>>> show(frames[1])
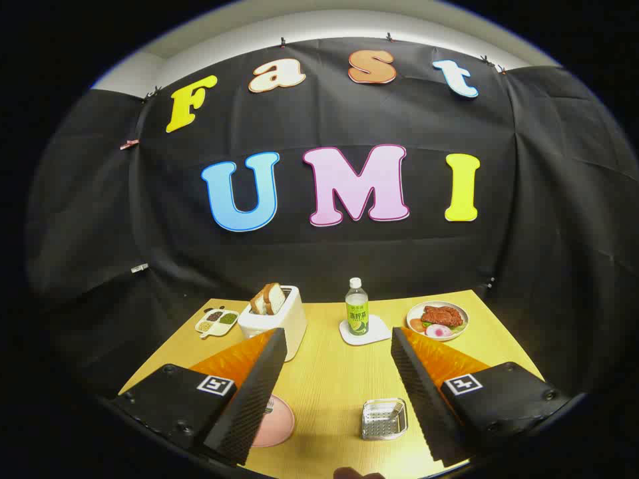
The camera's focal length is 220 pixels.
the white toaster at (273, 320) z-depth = 488 mm
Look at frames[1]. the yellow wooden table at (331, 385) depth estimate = 406 mm
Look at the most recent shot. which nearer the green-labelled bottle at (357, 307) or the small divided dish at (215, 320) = the green-labelled bottle
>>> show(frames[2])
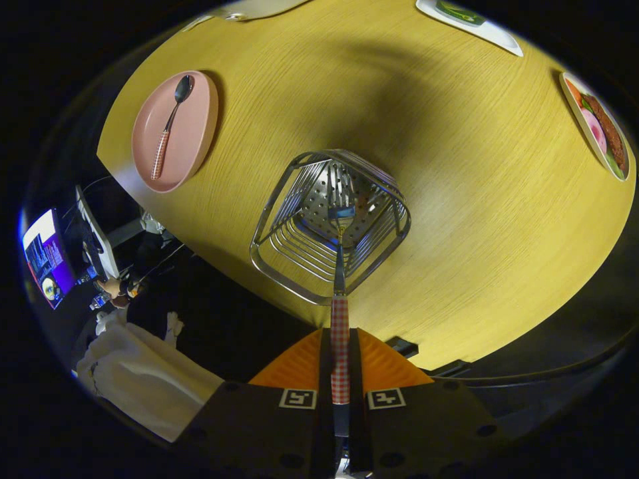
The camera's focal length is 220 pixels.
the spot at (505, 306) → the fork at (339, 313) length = 261 mm
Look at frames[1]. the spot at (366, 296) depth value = 552 mm
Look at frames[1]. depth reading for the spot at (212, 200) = 800 mm
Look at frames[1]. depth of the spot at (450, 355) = 88 mm
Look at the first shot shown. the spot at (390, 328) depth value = 589 mm
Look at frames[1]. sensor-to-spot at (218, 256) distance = 876 mm
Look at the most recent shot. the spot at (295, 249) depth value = 252 mm
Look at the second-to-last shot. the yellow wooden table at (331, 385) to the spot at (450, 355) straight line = 455 mm
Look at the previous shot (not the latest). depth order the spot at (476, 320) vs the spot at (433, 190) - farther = the spot at (433, 190)
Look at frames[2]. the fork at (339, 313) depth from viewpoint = 132 mm
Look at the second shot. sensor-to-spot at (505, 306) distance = 207 mm
